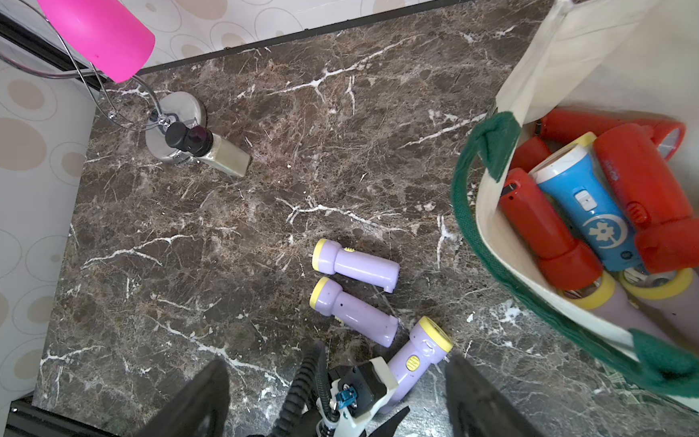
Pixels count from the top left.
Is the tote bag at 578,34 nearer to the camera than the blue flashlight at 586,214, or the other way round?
tote bag
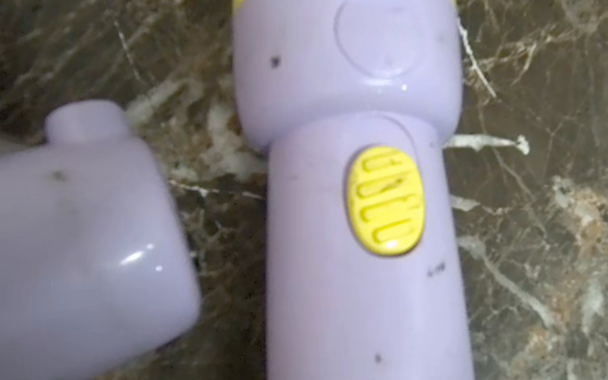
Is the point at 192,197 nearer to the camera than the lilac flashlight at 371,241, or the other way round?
lilac flashlight at 371,241
